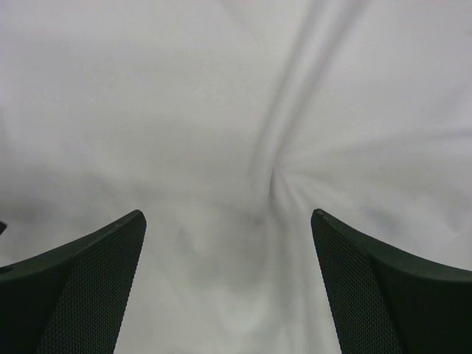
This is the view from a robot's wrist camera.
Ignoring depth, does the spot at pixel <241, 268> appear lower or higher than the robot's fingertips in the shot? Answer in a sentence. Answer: The spot at pixel <241, 268> is lower in the shot.
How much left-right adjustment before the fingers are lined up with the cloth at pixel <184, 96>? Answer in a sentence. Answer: For the fingers to line up with the cloth at pixel <184, 96>, the hand should shift 3.4 cm to the left.
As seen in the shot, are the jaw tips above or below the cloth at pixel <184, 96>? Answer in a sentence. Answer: In the shot, the jaw tips are below the cloth at pixel <184, 96>.
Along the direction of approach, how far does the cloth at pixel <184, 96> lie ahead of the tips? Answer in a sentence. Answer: The forward offset of the cloth at pixel <184, 96> from the gripper's fingertips along the approach axis is 11.2 cm.
